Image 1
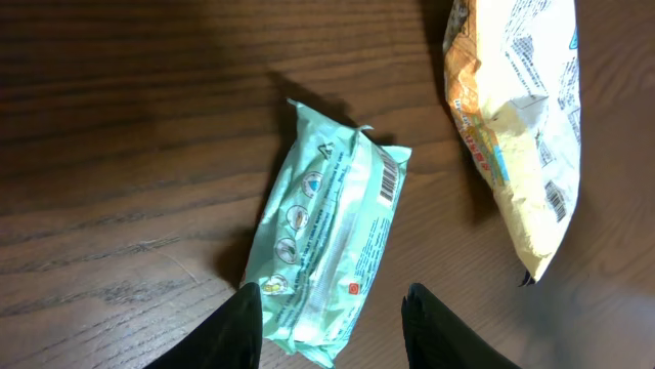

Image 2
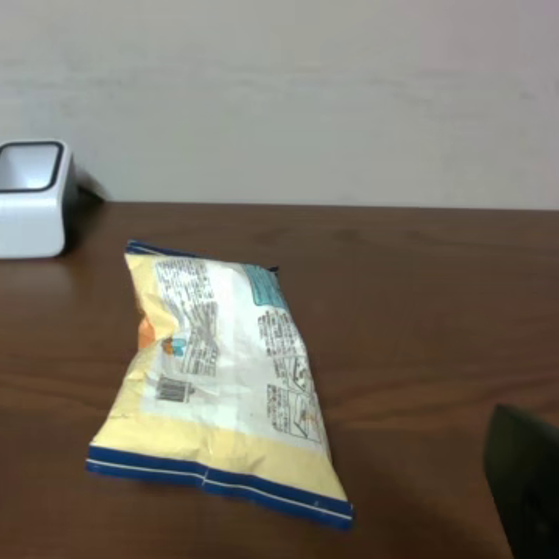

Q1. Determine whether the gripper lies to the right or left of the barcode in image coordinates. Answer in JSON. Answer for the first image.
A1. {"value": "left"}

